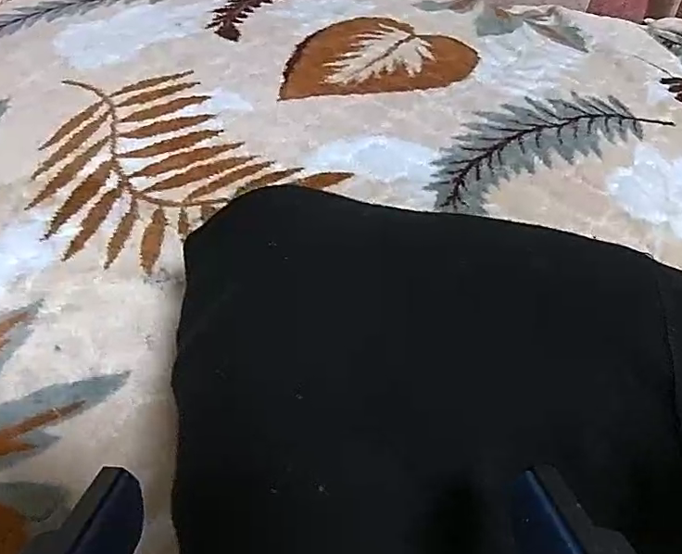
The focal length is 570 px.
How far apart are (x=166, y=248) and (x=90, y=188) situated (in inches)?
2.26

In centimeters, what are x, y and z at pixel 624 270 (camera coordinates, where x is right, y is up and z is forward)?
(9.4, 0.3, 17.4)

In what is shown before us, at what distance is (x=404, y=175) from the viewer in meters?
0.282

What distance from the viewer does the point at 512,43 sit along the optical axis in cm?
41.6

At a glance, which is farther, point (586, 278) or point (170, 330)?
point (170, 330)

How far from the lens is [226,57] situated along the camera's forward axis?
1.114ft

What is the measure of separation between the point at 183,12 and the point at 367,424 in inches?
14.53

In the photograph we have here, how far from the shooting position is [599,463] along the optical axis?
137mm

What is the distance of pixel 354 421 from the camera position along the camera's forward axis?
0.416ft

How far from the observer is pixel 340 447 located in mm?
122

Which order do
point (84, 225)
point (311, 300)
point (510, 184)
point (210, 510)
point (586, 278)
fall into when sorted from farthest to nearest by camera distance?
point (510, 184), point (84, 225), point (586, 278), point (311, 300), point (210, 510)

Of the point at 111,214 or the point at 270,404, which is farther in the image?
the point at 111,214

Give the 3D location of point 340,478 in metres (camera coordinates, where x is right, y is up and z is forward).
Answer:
(0.000, -0.043, 0.117)

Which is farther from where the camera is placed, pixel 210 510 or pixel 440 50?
pixel 440 50

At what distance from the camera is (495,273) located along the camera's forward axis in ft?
0.526

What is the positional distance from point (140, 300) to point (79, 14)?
0.943 feet

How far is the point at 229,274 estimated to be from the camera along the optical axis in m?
0.155

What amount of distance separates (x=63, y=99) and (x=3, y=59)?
85 millimetres

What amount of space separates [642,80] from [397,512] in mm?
448

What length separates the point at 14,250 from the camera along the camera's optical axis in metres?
0.218

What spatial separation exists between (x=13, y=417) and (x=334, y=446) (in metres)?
0.122

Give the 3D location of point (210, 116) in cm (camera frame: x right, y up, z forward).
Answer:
(-6.9, 8.7, 29.4)

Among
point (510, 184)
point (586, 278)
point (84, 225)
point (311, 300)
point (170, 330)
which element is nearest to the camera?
point (311, 300)
